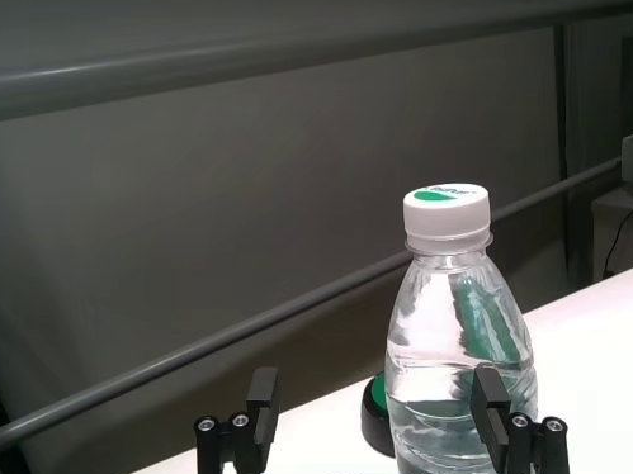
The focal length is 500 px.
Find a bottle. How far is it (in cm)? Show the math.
Position in the image: (457, 321)
Edges: (388, 337), (529, 337)
Size in the image = 529 - 388 = 141 px
Actual size ~ 5.8 cm
Depth = focal length * actual size / size in the image = 500 * 5.8 / 141 = 20.6 cm
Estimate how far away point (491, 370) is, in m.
0.17
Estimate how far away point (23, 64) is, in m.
0.62
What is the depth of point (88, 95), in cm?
50.3
